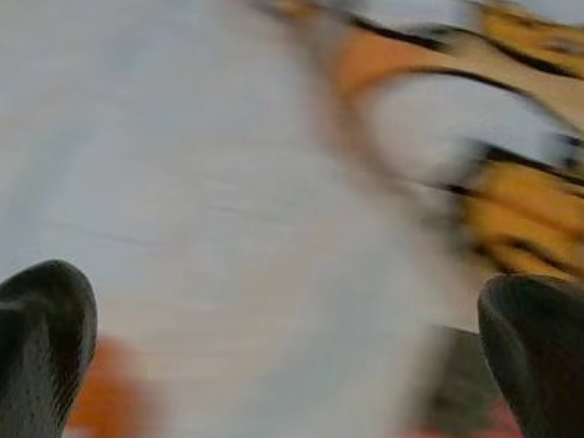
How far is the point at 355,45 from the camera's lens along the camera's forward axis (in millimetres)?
350

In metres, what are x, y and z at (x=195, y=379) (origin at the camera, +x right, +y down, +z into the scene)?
(-0.040, 0.066, 0.242)

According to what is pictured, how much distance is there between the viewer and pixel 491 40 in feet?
1.13

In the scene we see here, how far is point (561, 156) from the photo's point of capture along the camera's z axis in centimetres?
30.1

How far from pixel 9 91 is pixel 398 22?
235 mm

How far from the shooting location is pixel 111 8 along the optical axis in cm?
42.9

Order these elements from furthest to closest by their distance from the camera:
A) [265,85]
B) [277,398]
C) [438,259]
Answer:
[265,85] → [438,259] → [277,398]

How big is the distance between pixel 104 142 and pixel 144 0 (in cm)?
16.0

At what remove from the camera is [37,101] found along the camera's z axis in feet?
1.16

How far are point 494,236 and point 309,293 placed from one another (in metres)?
0.08

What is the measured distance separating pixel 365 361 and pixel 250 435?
58 millimetres

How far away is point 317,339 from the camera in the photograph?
25.9cm

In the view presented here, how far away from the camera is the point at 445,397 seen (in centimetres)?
23.2

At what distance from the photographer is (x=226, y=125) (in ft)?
1.16

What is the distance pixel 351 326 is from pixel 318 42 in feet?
0.63

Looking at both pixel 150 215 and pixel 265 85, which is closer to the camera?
pixel 150 215

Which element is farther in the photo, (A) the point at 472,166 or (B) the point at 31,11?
(B) the point at 31,11

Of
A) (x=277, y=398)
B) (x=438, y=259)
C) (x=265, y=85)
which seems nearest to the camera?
(x=277, y=398)

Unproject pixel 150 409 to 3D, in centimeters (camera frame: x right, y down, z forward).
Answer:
(-5.7, 7.6, 23.2)

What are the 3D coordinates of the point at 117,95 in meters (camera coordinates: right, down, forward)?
(-0.108, -0.076, 0.363)

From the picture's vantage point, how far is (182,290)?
0.27 metres

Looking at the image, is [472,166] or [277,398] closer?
[277,398]

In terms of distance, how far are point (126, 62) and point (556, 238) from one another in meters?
0.28
